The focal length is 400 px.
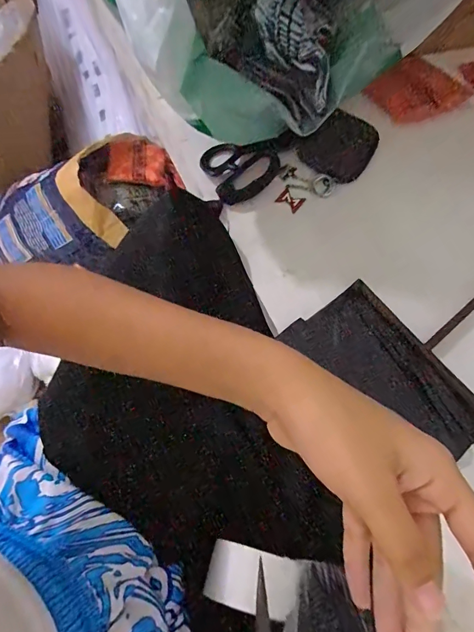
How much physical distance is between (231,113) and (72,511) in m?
0.430

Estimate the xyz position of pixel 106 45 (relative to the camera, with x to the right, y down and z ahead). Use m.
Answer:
(-0.352, -0.729, 1.076)

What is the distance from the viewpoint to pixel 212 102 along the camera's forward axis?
43.0 cm

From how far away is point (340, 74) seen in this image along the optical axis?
46.3cm

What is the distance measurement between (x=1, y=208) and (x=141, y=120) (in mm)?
428

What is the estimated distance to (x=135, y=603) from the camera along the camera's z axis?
31.2cm

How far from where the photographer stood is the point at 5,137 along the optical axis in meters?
1.105

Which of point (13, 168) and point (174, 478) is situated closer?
point (174, 478)

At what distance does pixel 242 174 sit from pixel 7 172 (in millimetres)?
1047

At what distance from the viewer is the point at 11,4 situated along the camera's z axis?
40.03 inches

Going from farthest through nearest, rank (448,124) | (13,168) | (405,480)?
(13,168)
(448,124)
(405,480)

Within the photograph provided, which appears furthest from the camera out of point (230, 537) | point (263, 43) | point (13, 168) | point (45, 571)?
point (13, 168)

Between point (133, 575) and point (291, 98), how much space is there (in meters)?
0.501

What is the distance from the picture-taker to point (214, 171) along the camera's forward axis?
0.498 metres

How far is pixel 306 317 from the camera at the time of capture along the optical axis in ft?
1.431

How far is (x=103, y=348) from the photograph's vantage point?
244mm

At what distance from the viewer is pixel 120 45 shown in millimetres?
1027

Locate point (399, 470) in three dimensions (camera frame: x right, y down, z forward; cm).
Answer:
(7.2, 6.9, 17.7)

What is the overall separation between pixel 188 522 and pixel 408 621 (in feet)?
0.857

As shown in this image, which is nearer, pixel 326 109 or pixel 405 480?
pixel 405 480

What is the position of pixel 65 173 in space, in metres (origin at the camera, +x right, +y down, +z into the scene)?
(-0.330, -0.274, 0.765)

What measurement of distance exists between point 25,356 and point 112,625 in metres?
1.020
